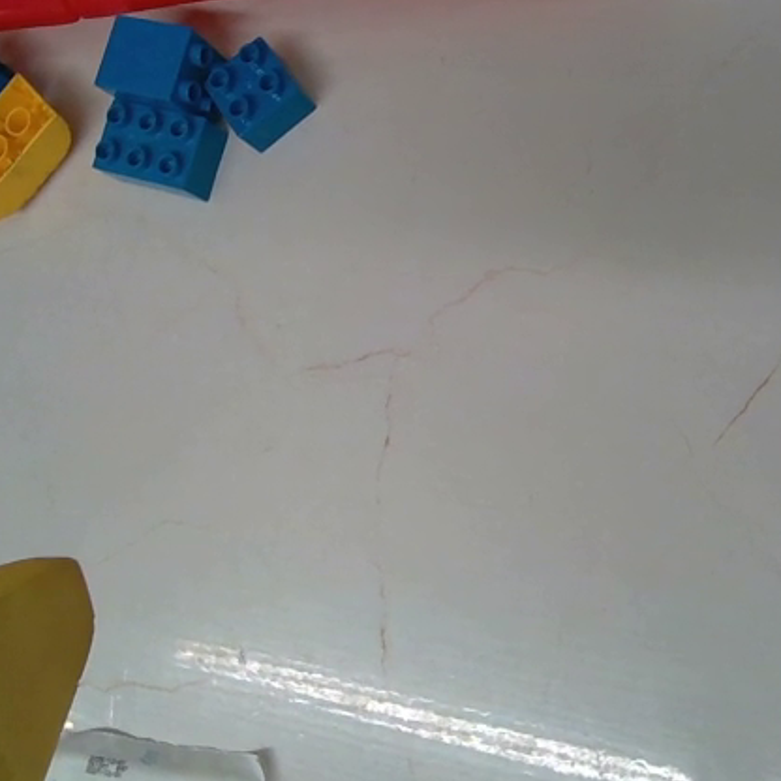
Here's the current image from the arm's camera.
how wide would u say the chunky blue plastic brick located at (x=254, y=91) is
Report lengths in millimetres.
About 31 millimetres.

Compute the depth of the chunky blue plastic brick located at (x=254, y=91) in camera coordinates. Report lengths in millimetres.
About 299 millimetres.

